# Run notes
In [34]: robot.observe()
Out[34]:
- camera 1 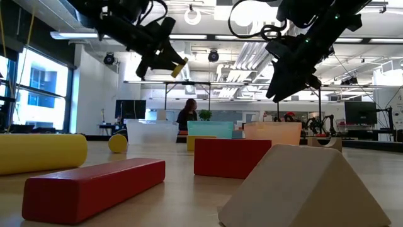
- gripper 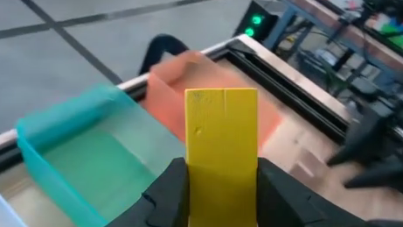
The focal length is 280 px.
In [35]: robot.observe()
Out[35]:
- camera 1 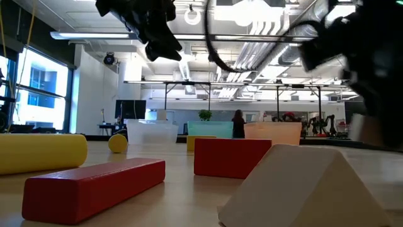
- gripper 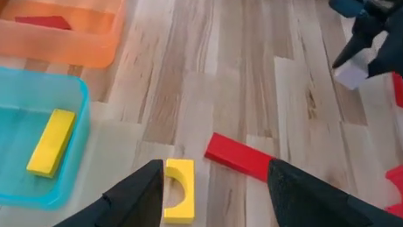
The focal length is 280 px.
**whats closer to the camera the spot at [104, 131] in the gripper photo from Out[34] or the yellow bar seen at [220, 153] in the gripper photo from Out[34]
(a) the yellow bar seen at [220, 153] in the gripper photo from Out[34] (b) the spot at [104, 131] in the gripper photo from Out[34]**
a

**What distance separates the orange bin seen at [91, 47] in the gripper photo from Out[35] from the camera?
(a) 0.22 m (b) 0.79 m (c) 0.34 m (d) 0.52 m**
c

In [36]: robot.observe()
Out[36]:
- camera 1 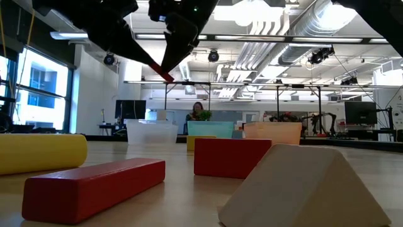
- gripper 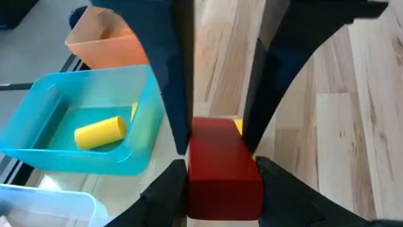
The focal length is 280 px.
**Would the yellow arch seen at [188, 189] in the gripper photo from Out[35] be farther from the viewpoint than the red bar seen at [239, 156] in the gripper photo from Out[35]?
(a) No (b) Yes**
a

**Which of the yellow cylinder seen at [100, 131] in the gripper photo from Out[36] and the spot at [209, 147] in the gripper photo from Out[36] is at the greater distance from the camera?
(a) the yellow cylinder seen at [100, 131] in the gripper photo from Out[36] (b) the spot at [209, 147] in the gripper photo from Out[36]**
a

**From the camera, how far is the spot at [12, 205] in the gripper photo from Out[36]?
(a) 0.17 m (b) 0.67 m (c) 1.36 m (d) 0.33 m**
d

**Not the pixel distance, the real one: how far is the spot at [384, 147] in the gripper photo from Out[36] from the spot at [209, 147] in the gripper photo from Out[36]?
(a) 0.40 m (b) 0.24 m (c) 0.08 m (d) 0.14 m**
b

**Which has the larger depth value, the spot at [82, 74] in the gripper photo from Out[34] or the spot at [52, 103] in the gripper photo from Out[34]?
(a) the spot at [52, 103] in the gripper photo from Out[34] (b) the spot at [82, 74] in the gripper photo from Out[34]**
b

